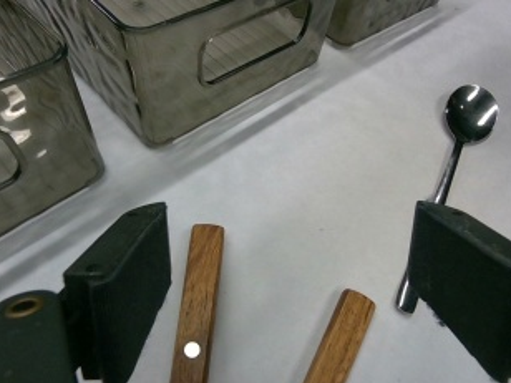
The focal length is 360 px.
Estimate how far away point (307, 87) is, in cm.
25.8
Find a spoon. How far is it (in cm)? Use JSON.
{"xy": [470, 106], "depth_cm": 24.5}
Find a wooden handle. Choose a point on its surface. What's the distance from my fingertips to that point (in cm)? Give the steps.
Where the fingertips would meet: pixel (292, 223), depth ≈ 11.4 cm
Wooden handle: pixel (188, 380), depth ≈ 13.4 cm
Forward = object depth - fingertip depth = 13.4 - 11.4 = 2.0 cm
Right of the fingertips ≈ -3.7 cm
Down from the fingertips ≈ 6.0 cm
Distance = √(forward² + right² + down²) = √(2.0² + (-3.7)² + 6.0²) = 7.3 cm
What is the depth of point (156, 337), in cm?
15.6
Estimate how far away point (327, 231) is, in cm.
19.6
